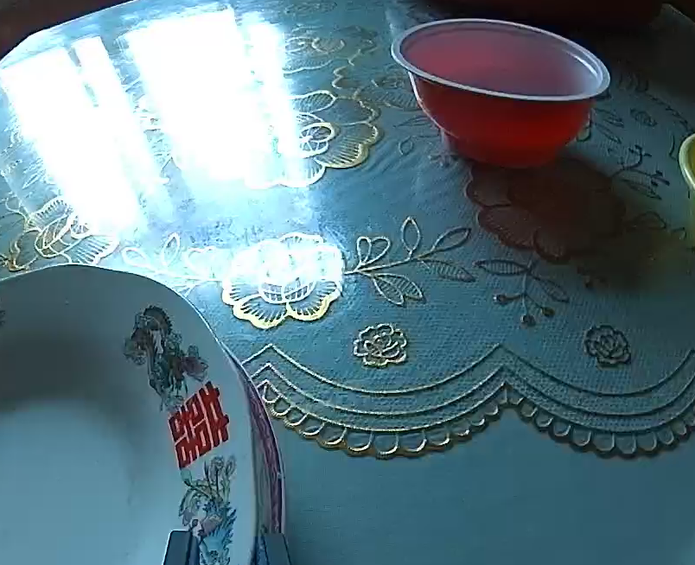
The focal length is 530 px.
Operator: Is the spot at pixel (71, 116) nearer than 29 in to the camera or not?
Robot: yep
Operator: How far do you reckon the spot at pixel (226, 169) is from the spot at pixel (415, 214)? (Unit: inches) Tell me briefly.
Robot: 4.5 in
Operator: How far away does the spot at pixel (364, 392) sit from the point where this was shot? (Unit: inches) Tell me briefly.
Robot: Depth: 7.4 in.
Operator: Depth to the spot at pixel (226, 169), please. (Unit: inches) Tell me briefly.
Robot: 11.7 in from the camera.
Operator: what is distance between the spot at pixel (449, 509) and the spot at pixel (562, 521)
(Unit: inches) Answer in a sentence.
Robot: My estimate is 1.5 in.
